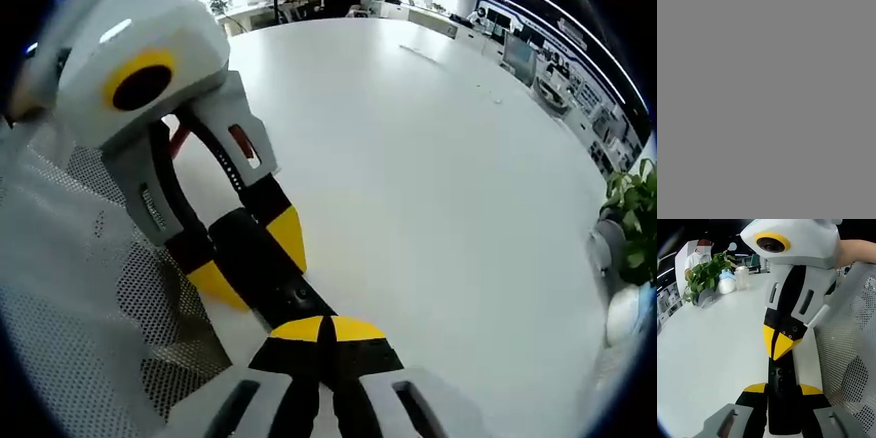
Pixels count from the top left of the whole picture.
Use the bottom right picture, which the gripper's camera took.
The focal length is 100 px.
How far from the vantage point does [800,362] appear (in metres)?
0.14

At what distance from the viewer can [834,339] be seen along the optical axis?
14.1 cm

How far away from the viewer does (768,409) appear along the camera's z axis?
77 mm

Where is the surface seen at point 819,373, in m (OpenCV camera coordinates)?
(0.082, 0.071, 0.121)

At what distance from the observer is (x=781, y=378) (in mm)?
107

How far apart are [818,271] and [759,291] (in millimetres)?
429

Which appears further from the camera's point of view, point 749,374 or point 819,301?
point 749,374

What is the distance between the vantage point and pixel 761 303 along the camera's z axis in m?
0.34

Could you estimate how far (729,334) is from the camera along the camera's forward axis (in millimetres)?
225

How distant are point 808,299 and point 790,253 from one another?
0.157 feet

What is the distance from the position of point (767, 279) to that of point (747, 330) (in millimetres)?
660

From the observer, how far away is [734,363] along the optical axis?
0.16m

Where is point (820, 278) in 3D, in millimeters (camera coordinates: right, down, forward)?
(46, -46, 68)

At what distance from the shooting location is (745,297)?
0.42 meters

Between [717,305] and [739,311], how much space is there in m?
0.16

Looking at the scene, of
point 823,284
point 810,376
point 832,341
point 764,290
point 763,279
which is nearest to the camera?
point 823,284

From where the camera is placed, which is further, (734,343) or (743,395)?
(734,343)

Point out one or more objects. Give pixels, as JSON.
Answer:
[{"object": "white table", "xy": [701, 351]}, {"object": "leafy potted plant", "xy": [706, 276]}]
